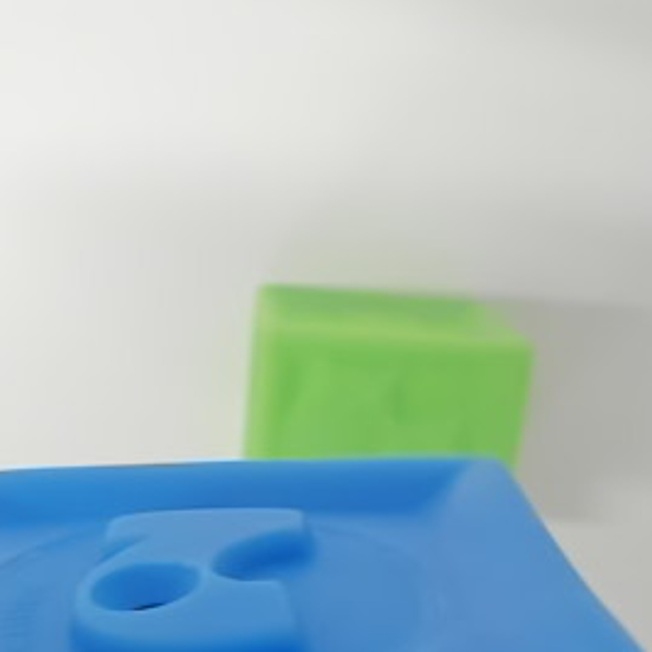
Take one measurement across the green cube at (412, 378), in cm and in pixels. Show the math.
True span ~ 5.5 cm
Edge pixels: (253, 369), (526, 385)
Span in the image = sqrt((526 - 253)**2 + (385 - 369)**2) = 273 px
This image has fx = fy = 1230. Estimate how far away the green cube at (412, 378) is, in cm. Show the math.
Depth = focal length * true span / span in the image = 1230 * 5.5 / 273 = 24.8 cm
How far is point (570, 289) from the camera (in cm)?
29.5
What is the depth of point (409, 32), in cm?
27.9
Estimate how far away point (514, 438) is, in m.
0.252
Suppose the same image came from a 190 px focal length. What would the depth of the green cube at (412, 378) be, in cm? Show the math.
Depth = focal length * true span / span in the image = 190 * 5.5 / 273 = 3.8 cm
